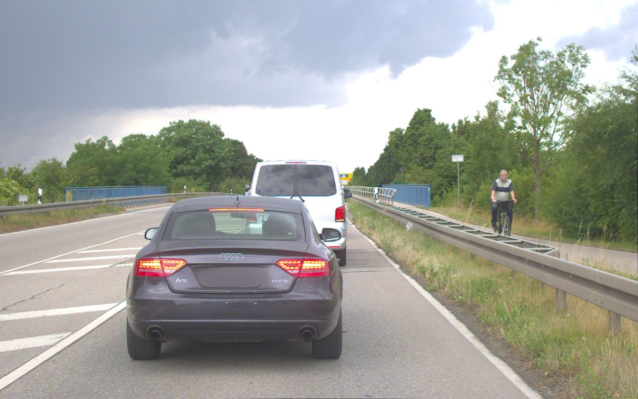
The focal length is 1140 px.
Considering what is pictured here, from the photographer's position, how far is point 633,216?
29.6 metres

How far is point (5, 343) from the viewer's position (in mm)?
10695

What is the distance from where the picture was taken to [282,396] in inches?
321

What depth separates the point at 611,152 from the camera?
2891 centimetres

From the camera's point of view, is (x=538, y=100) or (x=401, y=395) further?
(x=538, y=100)

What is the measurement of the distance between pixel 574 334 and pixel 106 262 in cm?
1355

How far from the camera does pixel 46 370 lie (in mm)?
9227

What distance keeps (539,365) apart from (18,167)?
158ft

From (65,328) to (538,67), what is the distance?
28557 mm

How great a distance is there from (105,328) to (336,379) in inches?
153

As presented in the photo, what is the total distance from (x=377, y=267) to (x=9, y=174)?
34836 millimetres

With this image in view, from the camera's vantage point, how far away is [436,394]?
27.4 feet

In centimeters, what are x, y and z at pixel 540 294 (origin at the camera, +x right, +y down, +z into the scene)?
(259, 113, 1317)

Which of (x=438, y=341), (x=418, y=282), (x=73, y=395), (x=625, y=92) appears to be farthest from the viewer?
(x=625, y=92)

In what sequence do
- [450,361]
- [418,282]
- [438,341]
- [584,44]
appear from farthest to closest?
[584,44] > [418,282] > [438,341] > [450,361]

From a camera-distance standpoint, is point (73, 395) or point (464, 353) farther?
point (464, 353)

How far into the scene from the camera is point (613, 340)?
913cm

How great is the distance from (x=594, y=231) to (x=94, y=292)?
18.5 metres

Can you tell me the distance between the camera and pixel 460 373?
9168 mm

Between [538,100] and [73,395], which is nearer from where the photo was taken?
[73,395]

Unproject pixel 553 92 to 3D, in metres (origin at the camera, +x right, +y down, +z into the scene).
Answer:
(8.07, -3.49, 38.90)

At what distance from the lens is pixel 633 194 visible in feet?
97.9

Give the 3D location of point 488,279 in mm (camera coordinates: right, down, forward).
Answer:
(2336, 1132, 15461)
